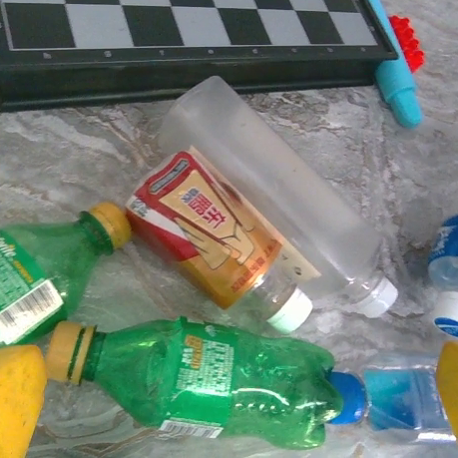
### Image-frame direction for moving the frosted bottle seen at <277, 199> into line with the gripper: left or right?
left

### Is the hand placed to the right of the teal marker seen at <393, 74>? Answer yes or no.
no

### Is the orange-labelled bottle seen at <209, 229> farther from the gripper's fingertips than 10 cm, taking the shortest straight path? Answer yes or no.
yes

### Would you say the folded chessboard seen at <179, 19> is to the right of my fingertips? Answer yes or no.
no

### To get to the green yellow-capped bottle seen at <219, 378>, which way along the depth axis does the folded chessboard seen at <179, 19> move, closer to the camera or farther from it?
closer

